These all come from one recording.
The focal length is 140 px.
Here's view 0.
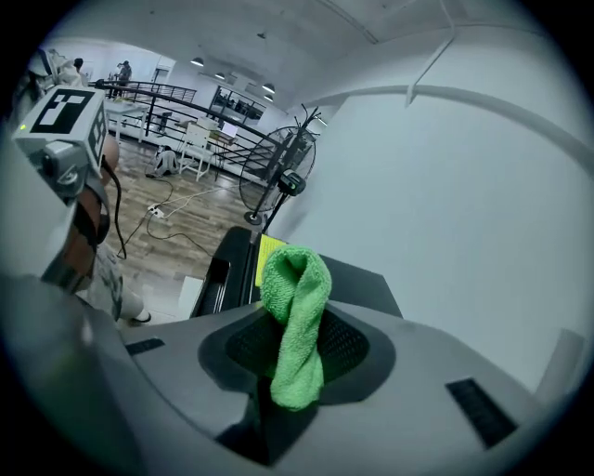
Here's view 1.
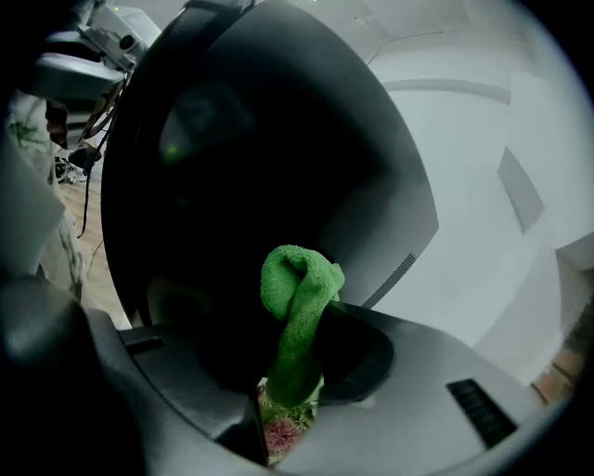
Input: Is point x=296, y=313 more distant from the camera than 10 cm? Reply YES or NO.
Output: NO
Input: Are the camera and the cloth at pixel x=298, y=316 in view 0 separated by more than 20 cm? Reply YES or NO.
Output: NO
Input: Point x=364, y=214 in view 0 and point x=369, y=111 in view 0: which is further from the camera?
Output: point x=369, y=111 in view 0
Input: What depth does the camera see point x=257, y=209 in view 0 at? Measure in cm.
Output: 205 cm
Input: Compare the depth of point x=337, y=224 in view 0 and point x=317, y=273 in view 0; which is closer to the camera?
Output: point x=317, y=273 in view 0
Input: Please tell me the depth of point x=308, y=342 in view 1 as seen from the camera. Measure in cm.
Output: 7 cm
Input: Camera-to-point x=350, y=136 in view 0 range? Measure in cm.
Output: 103 cm
